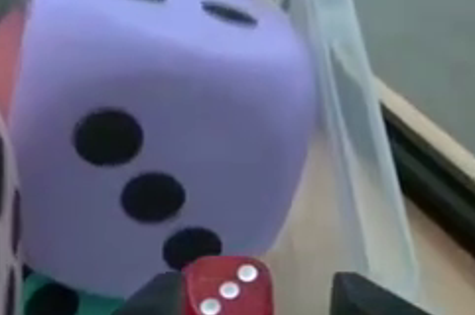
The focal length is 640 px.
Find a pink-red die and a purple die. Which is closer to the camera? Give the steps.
Pink-red die: at (229, 304), depth ≈ 11.2 cm
Purple die: at (164, 113), depth ≈ 15.6 cm
Compare the depths: 11.2 < 15.6
Answer: pink-red die
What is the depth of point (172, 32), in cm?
15.6
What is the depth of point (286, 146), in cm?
16.4
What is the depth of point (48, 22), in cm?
15.6
